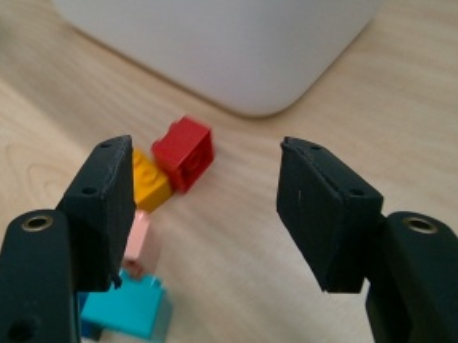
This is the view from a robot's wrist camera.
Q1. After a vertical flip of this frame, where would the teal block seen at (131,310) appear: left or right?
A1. left

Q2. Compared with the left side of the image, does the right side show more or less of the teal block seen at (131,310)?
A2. less

